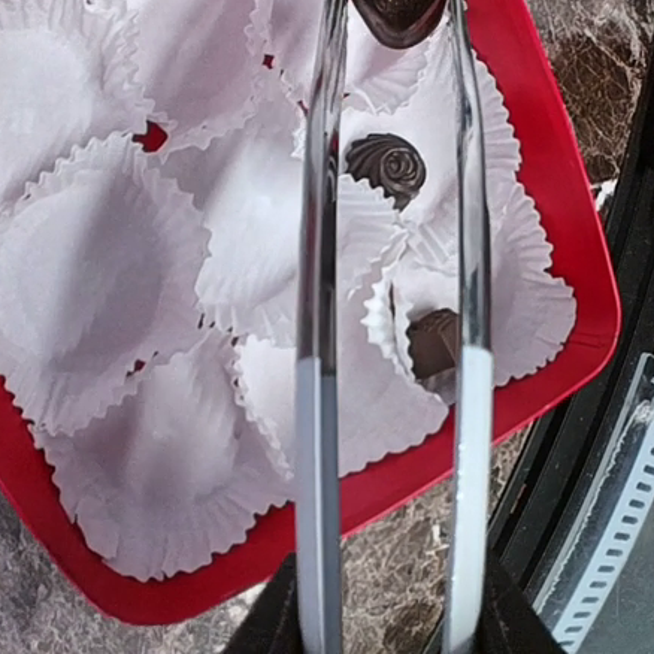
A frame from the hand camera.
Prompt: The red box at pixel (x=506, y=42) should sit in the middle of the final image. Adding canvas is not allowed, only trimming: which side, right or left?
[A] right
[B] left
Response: B

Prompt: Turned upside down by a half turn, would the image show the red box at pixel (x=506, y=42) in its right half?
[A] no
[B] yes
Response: A

